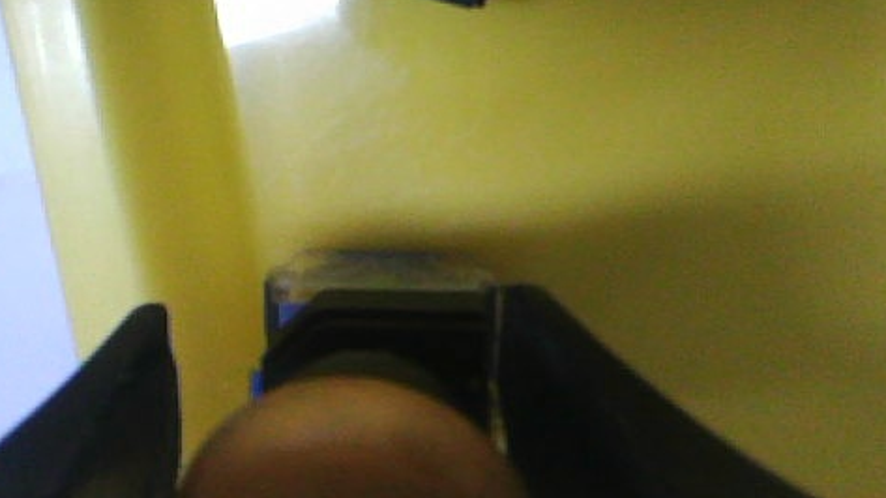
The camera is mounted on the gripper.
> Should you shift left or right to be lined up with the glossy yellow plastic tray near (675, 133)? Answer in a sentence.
Relative to my fingers, the glossy yellow plastic tray near (675, 133) is on my right.
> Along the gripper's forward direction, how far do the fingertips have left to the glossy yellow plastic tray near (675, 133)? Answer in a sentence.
Depth-wise, along the approach, the glossy yellow plastic tray near (675, 133) lies in front of the fingers by 47 mm.
